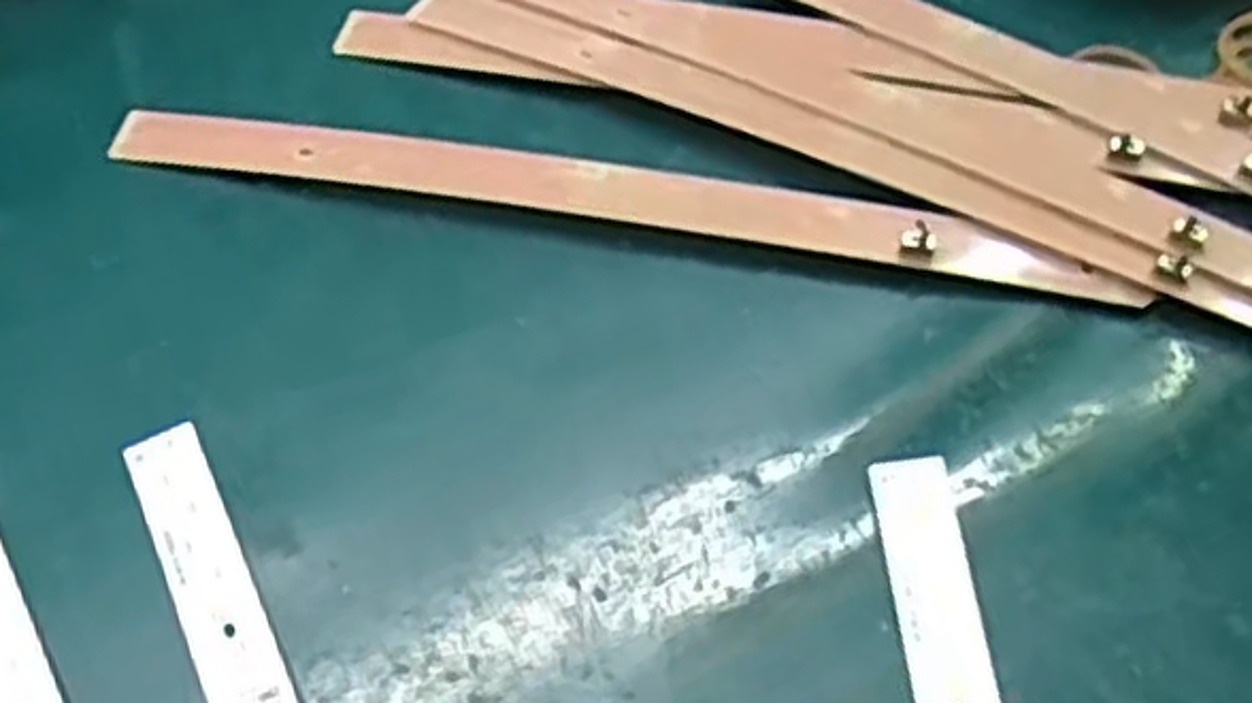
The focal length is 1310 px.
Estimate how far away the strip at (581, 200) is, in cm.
35.0
